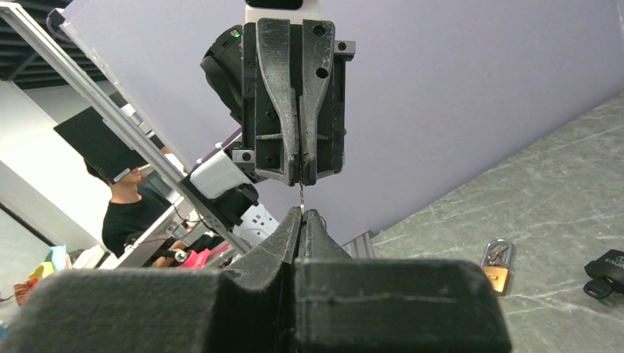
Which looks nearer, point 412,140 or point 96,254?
point 412,140

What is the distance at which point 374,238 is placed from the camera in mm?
856

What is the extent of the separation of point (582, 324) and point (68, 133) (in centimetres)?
116.3

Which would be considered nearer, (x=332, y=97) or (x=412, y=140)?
(x=332, y=97)

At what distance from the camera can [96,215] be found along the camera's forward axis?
3.026 metres

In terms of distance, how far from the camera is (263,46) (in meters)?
0.196

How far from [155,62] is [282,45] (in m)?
0.708

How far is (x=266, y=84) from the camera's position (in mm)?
185

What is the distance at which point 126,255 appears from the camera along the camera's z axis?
876 millimetres

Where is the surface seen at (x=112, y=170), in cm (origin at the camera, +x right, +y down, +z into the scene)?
(-58.9, -1.4, 91.1)

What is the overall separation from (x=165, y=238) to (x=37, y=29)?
2.001ft

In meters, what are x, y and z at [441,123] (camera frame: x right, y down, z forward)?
(0.299, -0.125, 0.768)

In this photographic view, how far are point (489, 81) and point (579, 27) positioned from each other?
207 millimetres

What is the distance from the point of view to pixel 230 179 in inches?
18.36

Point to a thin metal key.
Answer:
(302, 196)

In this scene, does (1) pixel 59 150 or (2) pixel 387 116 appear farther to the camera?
(1) pixel 59 150

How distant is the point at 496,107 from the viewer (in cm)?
75.3

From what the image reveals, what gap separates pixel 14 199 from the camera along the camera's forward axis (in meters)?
2.768
